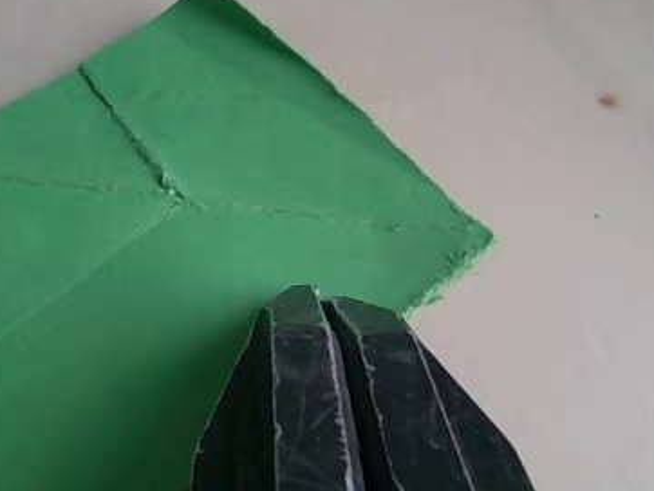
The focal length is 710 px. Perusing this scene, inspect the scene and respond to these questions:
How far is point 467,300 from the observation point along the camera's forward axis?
10.7 centimetres

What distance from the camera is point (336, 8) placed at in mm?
137

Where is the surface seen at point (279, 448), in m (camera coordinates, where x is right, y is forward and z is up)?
(-0.004, 0.062, -0.018)

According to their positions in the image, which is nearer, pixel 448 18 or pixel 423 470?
pixel 423 470

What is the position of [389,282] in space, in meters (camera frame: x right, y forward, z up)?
(0.009, 0.109, -0.006)

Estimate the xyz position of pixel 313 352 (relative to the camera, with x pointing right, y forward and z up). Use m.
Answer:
(-0.002, 0.076, -0.011)

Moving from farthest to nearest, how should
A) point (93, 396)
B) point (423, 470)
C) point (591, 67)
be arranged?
point (591, 67), point (93, 396), point (423, 470)

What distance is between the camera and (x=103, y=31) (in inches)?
5.18

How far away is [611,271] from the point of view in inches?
4.40

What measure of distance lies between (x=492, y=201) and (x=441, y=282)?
1.8 cm

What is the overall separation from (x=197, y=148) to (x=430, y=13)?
0.055 metres

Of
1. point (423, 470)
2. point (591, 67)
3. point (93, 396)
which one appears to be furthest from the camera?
point (591, 67)

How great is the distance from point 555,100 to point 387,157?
0.034m

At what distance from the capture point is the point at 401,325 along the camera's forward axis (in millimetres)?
89

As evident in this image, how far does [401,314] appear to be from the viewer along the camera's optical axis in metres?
0.106

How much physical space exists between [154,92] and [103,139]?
1.3 cm

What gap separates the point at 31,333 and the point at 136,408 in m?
0.020

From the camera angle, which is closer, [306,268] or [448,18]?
[306,268]

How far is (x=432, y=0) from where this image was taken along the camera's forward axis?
0.462 ft

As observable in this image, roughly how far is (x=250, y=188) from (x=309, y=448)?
0.061 metres

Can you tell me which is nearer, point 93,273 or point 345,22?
point 93,273

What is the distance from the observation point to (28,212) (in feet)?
0.365

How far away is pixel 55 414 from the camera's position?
3.79 inches
